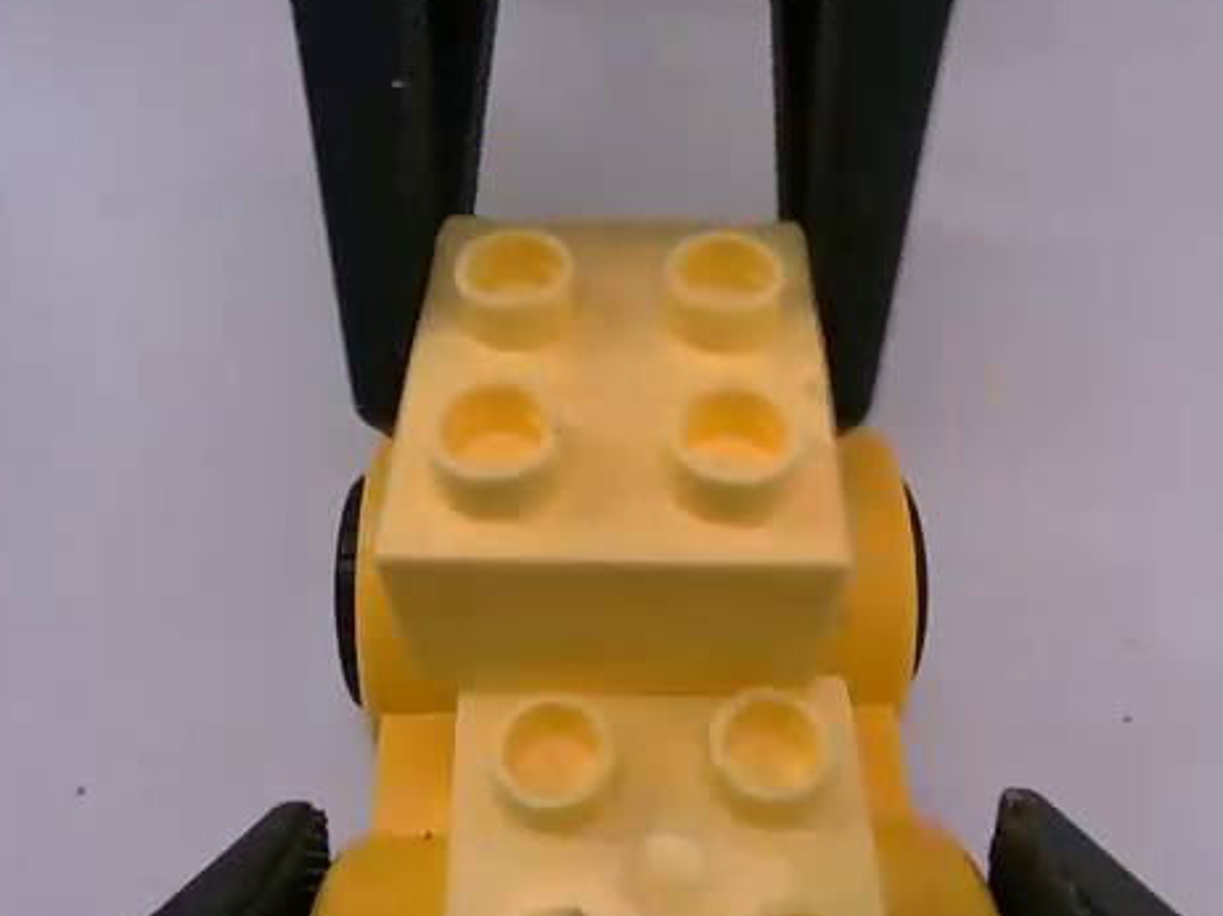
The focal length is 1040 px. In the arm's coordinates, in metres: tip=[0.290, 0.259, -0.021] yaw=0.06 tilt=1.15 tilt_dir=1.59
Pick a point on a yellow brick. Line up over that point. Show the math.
Yellow brick: at (615, 602)
Spot straight below the gripper: (656, 861)
Error right in the image ≈ -0.006 m
Error up in the image ≈ 0.008 m
Image right, in the arm's axes = (cos(yaw), sin(yaw)) = (cos(0.06), sin(0.06)) = (0.998, 0.060)
Image up, in the arm's axes = (-sin(yaw), cos(yaw)) = (-0.060, 0.998)
Move = error right * image right + error up * image up = -0.006 * (0.998, 0.060) + 0.008 * (-0.060, 0.998) = (-0.006, 0.008) m
New position = tip + move = (0.290, 0.259) + (-0.006, 0.008) = (0.284, 0.267) m
Length of the move = sqrt((-0.006)^2 + 0.008^2) = 0.010 m
Lined up before the move (within 0.02 m)? 0.010 < 0.02, so yes
